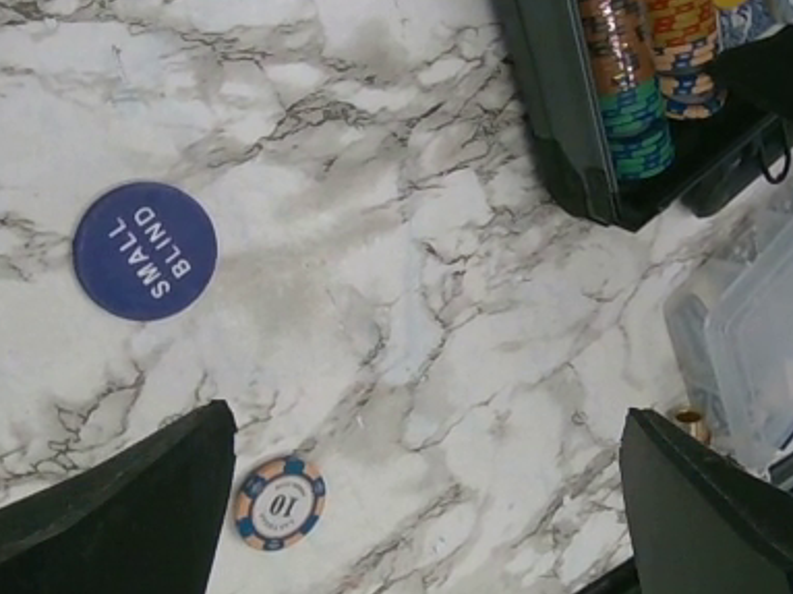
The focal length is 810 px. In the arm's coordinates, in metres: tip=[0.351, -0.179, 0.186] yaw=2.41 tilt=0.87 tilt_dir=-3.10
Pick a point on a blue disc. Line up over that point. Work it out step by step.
Blue disc: pixel (145, 243)
Spot straight below the gripper: (122, 270)
Error right in the picture ≈ 0.010 m
Error up in the picture ≈ 0.009 m
Picture right, in the arm's axes = (cos(yaw), sin(yaw)) = (cos(2.41), sin(2.41)) = (-0.744, 0.668)
Picture up, in the arm's axes = (-sin(yaw), cos(yaw)) = (-0.668, -0.744)
Move = error right * picture right + error up * picture up = 0.010 * (-0.744, 0.668) + 0.009 * (-0.668, -0.744) = (-0.013, 0.000) m
Goal = tip + move = (0.351, -0.179) + (-0.013, 0.000) = (0.338, -0.179) m
Length of the move = sqrt((-0.013)^2 + 0.000^2) = 0.013 m
Already lined up (within 0.02 m)? 0.013 < 0.02, so yes
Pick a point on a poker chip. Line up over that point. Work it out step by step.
Poker chip: pixel (282, 493)
Spot straight below the gripper: (122, 270)
Error right in the picture ≈ 0.052 m
Error up in the picture ≈ -0.103 m
Picture right, in the arm's axes = (cos(yaw), sin(yaw)) = (cos(2.41), sin(2.41)) = (-0.744, 0.668)
Picture up, in the arm's axes = (-sin(yaw), cos(yaw)) = (-0.668, -0.744)
Move = error right * picture right + error up * picture up = 0.052 * (-0.744, 0.668) + (-0.103) * (-0.668, -0.744) = (0.030, 0.111) m
Goal = tip + move = (0.351, -0.179) + (0.030, 0.111) = (0.381, -0.068) m
Length of the move = sqrt(0.030^2 + 0.111^2) = 0.115 m
Already lined up (within 0.02 m)? 0.115 >= 0.02, so no
